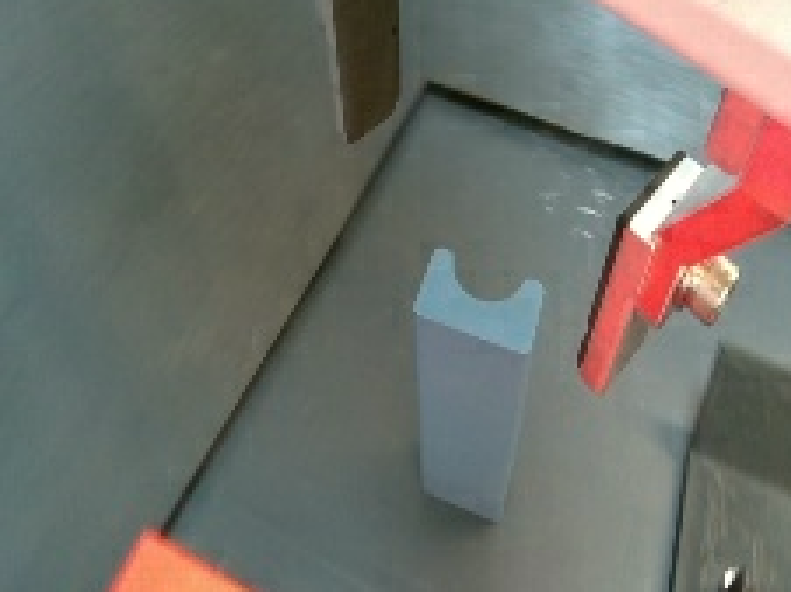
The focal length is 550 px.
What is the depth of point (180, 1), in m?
0.27
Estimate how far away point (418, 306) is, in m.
0.18
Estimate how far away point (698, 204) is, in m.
0.10
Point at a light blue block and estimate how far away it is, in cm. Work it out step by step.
Position in the image: (474, 355)
Endpoints: (416, 376), (523, 394)
Apparent size = √((523 - 416)² + (394 - 376)²) = 109 px
True size ≈ 3.8 cm
Depth = focal length · true size / apparent size = 550 · 3.8 / 109 = 19.2 cm
